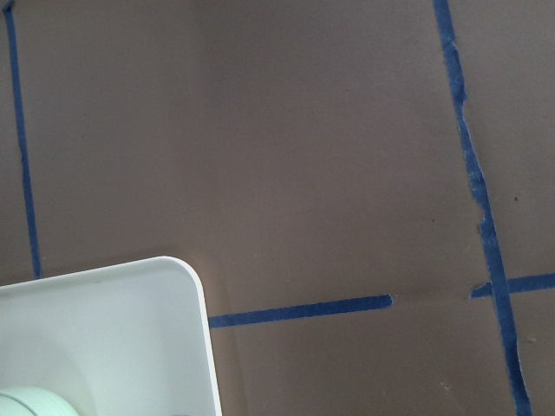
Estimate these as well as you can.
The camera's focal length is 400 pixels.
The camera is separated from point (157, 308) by 350 millimetres.
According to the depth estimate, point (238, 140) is 337 millimetres from the camera.
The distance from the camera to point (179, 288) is 345 millimetres.
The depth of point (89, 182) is 380 millimetres.
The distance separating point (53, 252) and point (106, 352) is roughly 110 millimetres.
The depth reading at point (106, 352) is 363 millimetres.
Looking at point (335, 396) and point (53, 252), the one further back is point (53, 252).
